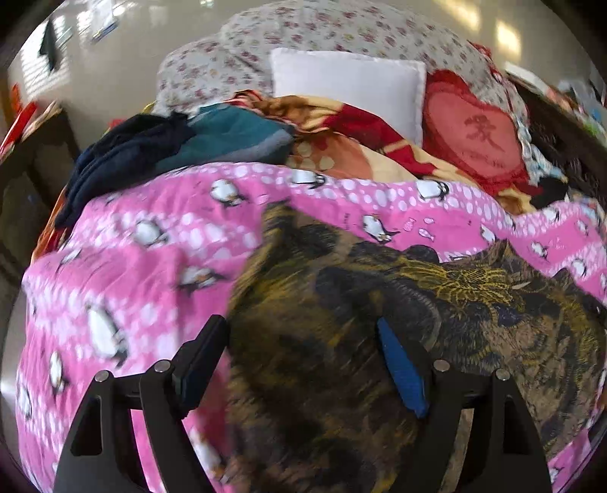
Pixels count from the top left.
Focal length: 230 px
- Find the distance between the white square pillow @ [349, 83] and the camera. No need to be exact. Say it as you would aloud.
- forty-two centimetres
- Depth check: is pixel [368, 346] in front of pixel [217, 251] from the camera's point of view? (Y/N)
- Y
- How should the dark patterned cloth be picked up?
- Pinch a raised fold and lift
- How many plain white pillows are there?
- There is one plain white pillow.
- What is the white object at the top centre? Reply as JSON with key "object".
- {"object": "pillow"}
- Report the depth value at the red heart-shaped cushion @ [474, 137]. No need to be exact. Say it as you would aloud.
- forty-three centimetres
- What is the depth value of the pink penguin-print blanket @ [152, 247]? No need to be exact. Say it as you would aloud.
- nineteen centimetres
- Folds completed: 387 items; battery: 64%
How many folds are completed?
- 387 items have been folded.
